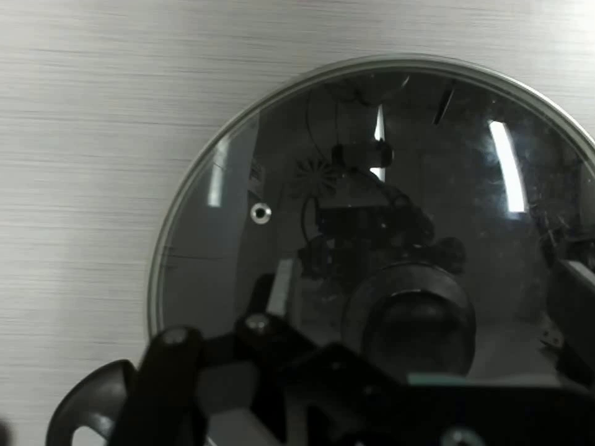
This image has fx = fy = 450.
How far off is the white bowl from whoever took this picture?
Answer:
No white bowl in this image
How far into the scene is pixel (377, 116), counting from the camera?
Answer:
Approximately 21.5 centimetres
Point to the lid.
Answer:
(447, 186)
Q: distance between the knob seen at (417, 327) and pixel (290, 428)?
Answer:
Approximately 10.6 centimetres
